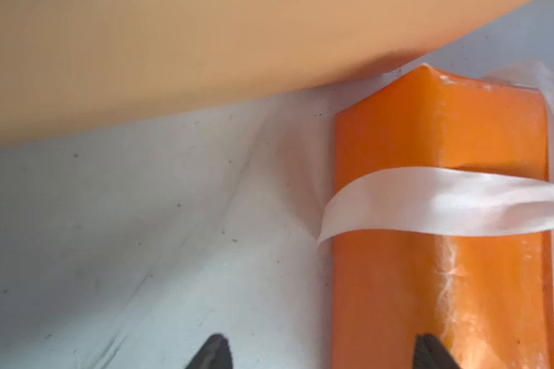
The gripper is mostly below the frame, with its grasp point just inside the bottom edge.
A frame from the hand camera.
**Question:** How far apart sideways are the gripper tips and the white ribbon at 415,198, and in what direction? Roughly is fine.
**Answer:** right: 3 cm

**Question:** tcp to the white ribbon at 415,198 along the approach axis, how far
Roughly is fine.
**Answer:** 4 cm

**Question:** Verify: TCP axis passes within 2 cm of the orange box at 447,121.
**Answer:** nope

**Question:** How far back from the lens is the orange box at 447,121? Roughly is fine.
**Answer:** 13 cm

